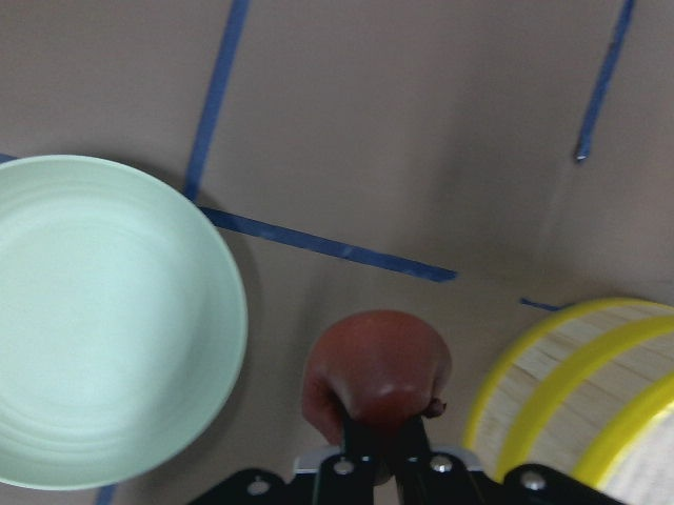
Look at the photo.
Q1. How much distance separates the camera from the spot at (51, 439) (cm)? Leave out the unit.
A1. 30.8

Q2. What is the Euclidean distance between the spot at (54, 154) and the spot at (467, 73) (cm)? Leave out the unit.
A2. 26.4

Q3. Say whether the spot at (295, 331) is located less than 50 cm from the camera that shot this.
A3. yes

